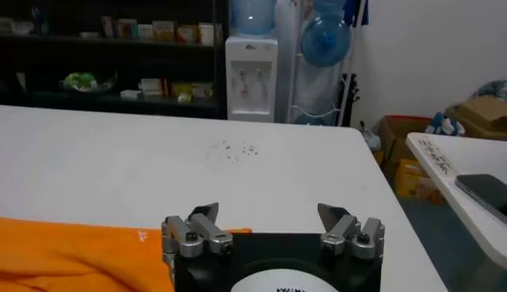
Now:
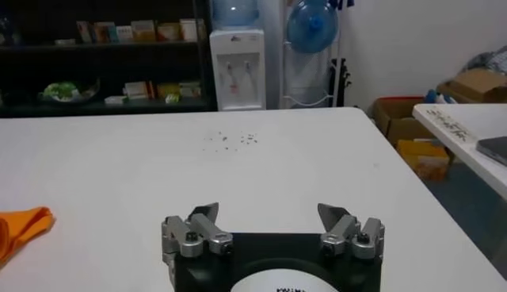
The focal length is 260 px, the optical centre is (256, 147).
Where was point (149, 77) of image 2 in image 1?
[164, 75]
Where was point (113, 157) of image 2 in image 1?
[126, 155]
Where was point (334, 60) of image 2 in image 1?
[345, 75]
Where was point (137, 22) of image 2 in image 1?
[158, 22]
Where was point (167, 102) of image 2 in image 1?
[179, 101]
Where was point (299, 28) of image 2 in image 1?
[312, 42]
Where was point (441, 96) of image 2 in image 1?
[448, 120]
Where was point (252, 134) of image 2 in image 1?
[254, 146]
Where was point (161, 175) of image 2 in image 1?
[167, 177]
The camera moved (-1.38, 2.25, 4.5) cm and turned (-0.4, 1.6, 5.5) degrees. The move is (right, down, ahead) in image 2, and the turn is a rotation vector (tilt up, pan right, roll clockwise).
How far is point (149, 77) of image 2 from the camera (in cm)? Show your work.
Same point in image 1: (164, 75)
Lens distortion: small
With the camera's turn undone = (164, 75) rotated by (0.4, -1.6, -5.5) degrees = (149, 82)
Shift in y = 82 - 77 = 5 px, too small to triangulate
Estimated depth ≈ 184.5 cm
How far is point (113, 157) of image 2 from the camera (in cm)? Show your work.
Same point in image 1: (126, 155)
Lens distortion: small
With the camera's turn undone = (126, 155) rotated by (0.4, -1.6, -5.5) degrees = (118, 166)
Shift in y = 166 - 157 = 9 px, too small to triangulate
Estimated depth ≈ 51.7 cm
